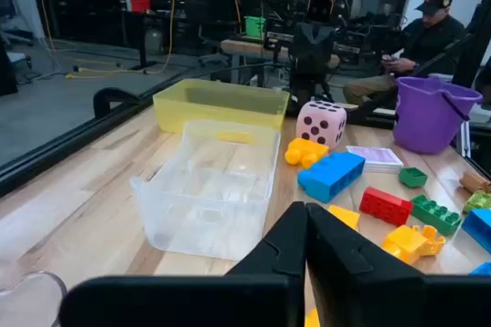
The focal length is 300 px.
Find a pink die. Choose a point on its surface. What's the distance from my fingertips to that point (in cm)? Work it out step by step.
Where the fingertips would meet: at (307, 217), depth ~ 11.0 cm
Pink die: at (321, 122), depth ~ 56.2 cm
Forward = object depth - fingertip depth = 56.2 - 11.0 = 45.2 cm
Right of the fingertips ~ 6.9 cm
Down from the fingertips ~ -10.3 cm
Straight-line distance = sqrt(forward**2 + right**2 + down**2) = sqrt(45.2**2 + 6.9**2 + (-10.3)**2) = 46.9 cm
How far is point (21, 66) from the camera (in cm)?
338.2
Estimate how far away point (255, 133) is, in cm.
48.7
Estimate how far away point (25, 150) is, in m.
2.095
